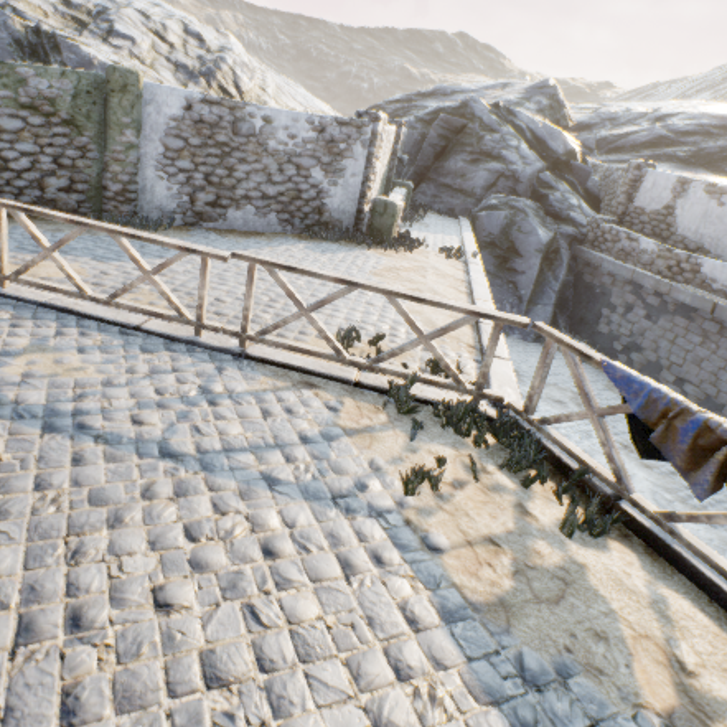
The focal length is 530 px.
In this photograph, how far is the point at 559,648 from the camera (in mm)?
3732

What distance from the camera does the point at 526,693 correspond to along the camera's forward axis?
340 centimetres

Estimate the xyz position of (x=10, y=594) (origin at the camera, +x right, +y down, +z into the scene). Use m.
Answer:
(-2.10, 1.36, 3.11)

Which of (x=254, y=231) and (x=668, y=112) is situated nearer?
(x=254, y=231)

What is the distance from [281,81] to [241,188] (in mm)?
17391

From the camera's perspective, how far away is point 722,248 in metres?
16.1

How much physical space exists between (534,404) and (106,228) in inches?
216

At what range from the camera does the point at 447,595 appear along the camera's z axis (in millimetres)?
3895

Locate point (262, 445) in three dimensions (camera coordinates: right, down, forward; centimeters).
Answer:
(-95, 75, 494)

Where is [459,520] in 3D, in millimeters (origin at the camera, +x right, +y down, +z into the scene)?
(764, 1268, 4629)

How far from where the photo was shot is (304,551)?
394 centimetres

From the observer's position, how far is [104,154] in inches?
406

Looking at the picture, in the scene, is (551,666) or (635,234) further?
(635,234)

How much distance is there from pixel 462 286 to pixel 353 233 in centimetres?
382

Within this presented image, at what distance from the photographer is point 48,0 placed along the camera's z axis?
15833 mm

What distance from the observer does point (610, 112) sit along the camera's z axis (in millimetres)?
30018

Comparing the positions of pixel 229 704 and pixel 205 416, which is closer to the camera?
pixel 229 704

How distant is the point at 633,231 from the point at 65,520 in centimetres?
2001

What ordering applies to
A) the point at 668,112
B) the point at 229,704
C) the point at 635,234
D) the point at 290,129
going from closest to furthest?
1. the point at 229,704
2. the point at 290,129
3. the point at 635,234
4. the point at 668,112

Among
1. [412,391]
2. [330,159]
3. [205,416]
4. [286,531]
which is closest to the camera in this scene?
[286,531]

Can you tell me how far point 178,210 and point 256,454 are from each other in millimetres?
8735

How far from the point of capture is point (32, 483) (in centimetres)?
389

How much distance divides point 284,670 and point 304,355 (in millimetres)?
4134
